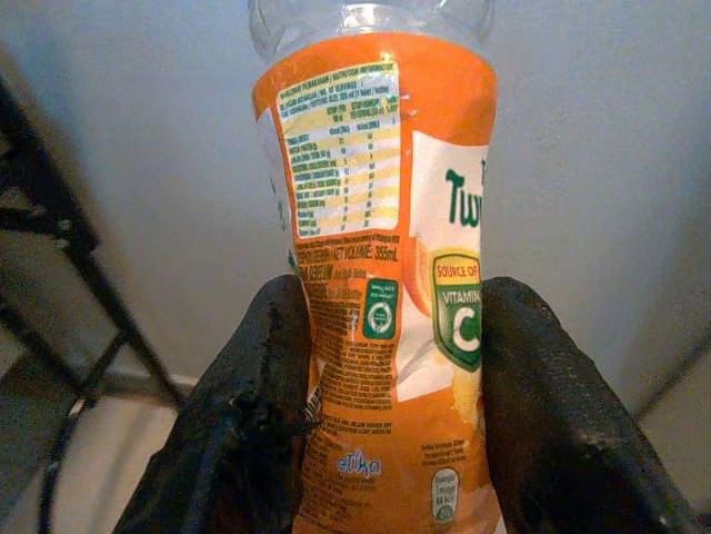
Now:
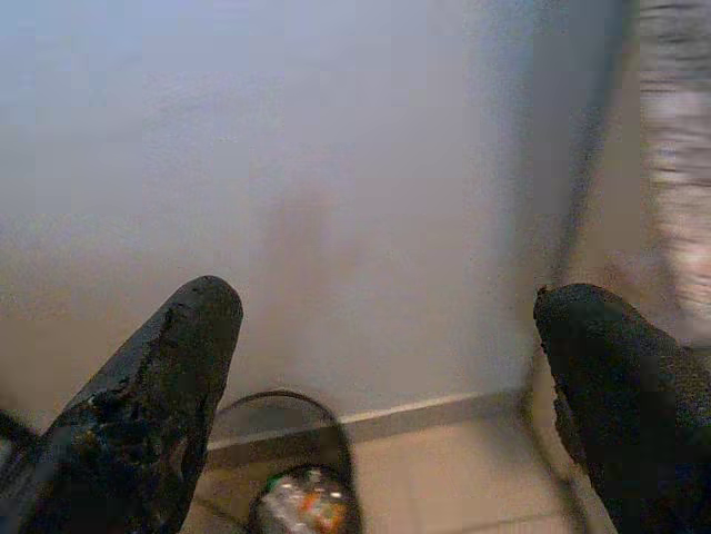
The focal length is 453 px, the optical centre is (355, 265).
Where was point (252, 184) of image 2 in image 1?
hidden
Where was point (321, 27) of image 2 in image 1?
[547, 19]
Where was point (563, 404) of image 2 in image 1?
on the gripper
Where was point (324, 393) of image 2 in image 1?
hidden
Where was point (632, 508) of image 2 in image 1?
on the gripper
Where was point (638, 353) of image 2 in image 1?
on the gripper
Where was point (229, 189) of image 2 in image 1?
hidden
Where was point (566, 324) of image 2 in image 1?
on the gripper
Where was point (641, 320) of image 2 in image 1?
on the gripper
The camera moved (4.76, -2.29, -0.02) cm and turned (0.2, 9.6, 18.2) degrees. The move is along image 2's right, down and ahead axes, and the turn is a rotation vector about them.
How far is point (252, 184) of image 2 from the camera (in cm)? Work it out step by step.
Match in image 1: hidden, so can't triangulate
Depth: about 43.0 cm
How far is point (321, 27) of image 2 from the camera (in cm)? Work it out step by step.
Match in image 1: (547, 19)
Lens distortion: small
Without the rotation = (547, 19) rotated by (-0.2, -9.6, -18.2) degrees = (383, -3)
Parallax in x = 383 - 321 = 62 px
Pixels from centre = 383 - 355 = 28 px
Depth = (focal length * move right - pixels from centre * move ahead) / parallax = (453 * 4.76 - 28 * (-0.02)) / 62 = (2156.28 - (-0.56)) / 62 = 2156.84 / 62 = 34.8 cm
